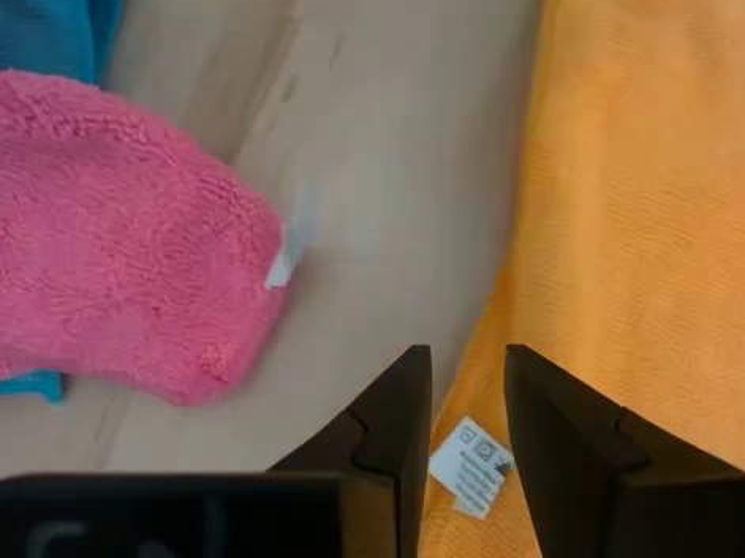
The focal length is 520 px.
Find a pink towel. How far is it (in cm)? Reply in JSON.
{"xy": [102, 236], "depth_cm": 14.3}
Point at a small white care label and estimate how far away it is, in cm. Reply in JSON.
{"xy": [470, 460], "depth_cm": 15.7}
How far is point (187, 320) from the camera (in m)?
0.15
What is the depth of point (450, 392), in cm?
16.3
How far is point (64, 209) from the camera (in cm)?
14.3
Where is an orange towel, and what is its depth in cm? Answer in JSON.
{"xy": [717, 280], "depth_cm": 17.9}
